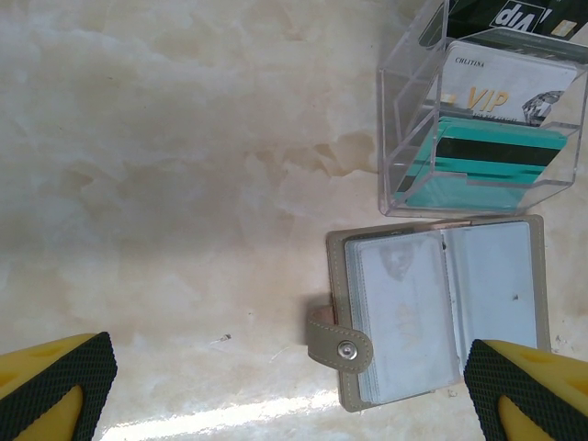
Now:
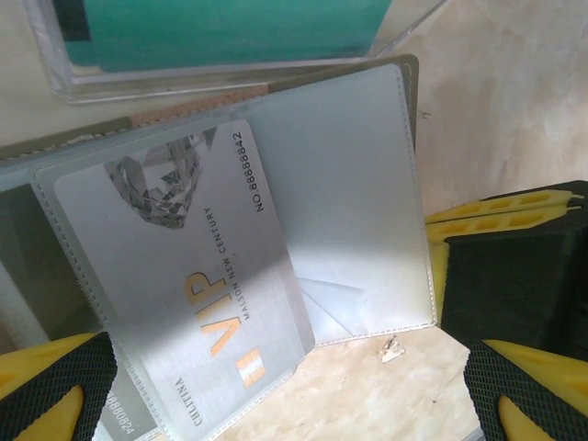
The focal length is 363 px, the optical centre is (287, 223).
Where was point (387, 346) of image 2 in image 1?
hidden
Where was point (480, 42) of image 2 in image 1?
[576, 209]
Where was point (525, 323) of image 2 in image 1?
out of view
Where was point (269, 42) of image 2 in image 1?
[471, 201]
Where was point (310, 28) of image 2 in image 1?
[491, 197]
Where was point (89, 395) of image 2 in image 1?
on the gripper
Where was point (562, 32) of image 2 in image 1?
out of view
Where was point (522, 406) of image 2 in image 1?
on the gripper
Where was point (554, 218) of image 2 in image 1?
out of view
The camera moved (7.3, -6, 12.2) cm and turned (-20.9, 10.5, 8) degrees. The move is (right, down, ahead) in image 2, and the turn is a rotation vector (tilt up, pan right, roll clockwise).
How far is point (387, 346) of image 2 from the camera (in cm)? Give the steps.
Same point in image 1: hidden, so can't triangulate
Depth by eye ≈ 17.9 cm
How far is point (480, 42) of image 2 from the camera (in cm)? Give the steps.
Same point in image 1: (576, 209)
Lens distortion: small
With the camera's turn undone = (576, 209) rotated by (20.9, -10.5, -8) degrees = (488, 42)
Parallax in x = 488 - 480 = 8 px, too small to triangulate
Depth by eye ≈ 16.3 cm
